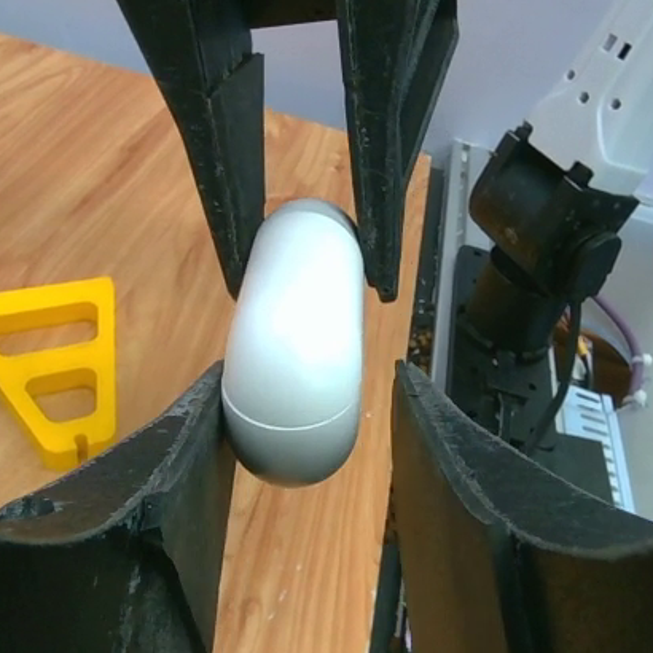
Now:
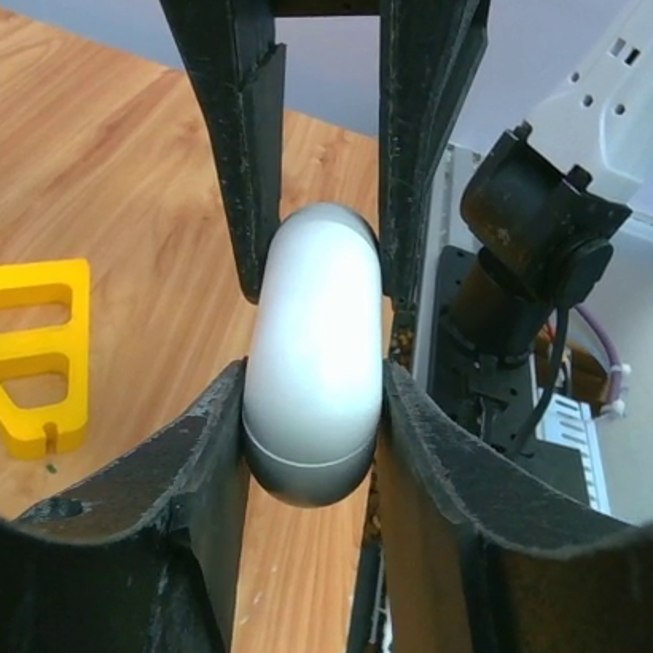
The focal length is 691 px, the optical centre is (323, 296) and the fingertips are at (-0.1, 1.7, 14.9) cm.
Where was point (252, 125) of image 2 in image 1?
[224, 129]
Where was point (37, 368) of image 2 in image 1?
[67, 384]
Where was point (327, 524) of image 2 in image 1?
[349, 523]
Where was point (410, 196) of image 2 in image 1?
[384, 185]
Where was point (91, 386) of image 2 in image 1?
[118, 398]
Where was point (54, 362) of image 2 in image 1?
[83, 377]
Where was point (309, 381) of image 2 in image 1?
[288, 364]
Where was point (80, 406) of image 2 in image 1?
[108, 418]
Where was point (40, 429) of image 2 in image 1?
[71, 441]
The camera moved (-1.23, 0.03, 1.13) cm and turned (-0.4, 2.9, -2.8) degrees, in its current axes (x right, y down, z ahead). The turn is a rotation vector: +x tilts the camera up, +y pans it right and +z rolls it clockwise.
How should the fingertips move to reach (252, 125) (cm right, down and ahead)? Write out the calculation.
In image 1: (224, 129)
Lens distortion: small
Without the rotation = (224, 129) rotated by (0.4, -2.9, 2.8) degrees = (196, 117)
Disparity in x = 196 - 252 = -56 px
Pixels from centre = 196 - 323 = -127 px
Depth = (focal length * move right - pixels from centre * move ahead) / disparity = (691 * (-1.23) - (-127) * 1.13) / (-56) = (-849.93 - (-143.51)) / (-56) = -706.42 / (-56) = 12.6 cm
Right of the camera = (x - centre x) * depth / focal length = (252 - 323) * 12.6 / 691 = -1.3 cm
Down from the camera = (y - centre y) * depth / focal length = (125 - 296) * 12.6 / 691 = -3.1 cm
Offset = (right, down, depth) - fingertips = (-1.3, -3.1, 12.6) - (-0.1, 1.7, 14.9) = (-1.2, -4.8, -2.3) cm
Between the fingers? no
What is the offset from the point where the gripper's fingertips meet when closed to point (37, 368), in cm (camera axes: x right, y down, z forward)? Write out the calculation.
In image 1: (67, 384)
Lens distortion: small
Without the rotation = (67, 384) rotated by (0.4, -2.9, 2.8) degrees = (23, 367)
Disparity in x = 23 - 37 = -14 px
Pixels from centre = 23 - 323 = -300 px
Depth = (focal length * move right - pixels from centre * move ahead) / disparity = (691 * (-1.23) - (-300) * 1.13) / (-14) = (-849.93 - (-339)) / (-14) = -510.93 / (-14) = 36.5 cm
Right of the camera = (x - centre x) * depth / focal length = (37 - 323) * 36.5 / 691 = -15.1 cm
Down from the camera = (y - centre y) * depth / focal length = (368 - 296) * 36.5 / 691 = 3.8 cm
Offset = (right, down, depth) - fingertips = (-15.1, 3.8, 36.5) - (-0.1, 1.7, 14.9) = (-15.0, 2.1, 21.6) cm
Between the fingers? no
